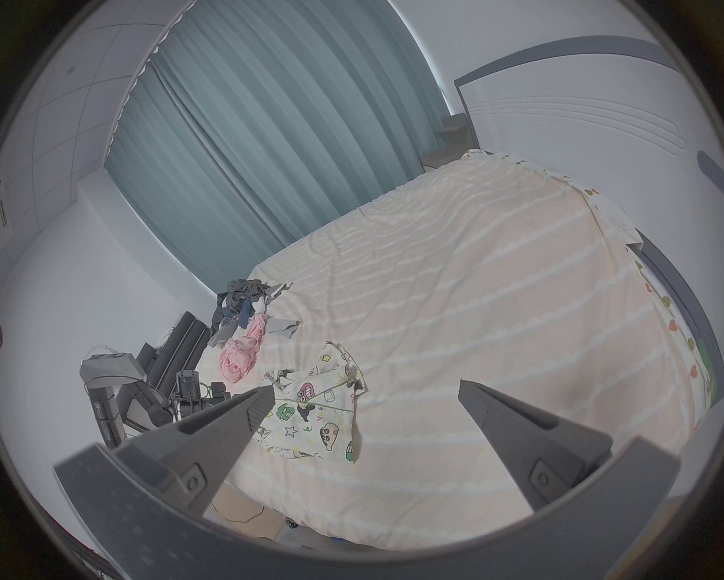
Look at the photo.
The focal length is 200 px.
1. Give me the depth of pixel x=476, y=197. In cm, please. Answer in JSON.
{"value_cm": 47.2}
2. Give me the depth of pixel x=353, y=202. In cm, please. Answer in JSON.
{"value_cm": 150.6}
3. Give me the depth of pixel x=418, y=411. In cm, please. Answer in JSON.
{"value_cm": 29.8}
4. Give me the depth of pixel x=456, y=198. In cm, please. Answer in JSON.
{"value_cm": 55.2}
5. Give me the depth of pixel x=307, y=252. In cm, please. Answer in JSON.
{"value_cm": 113.2}
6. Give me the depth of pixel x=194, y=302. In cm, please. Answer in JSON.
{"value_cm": 212.6}
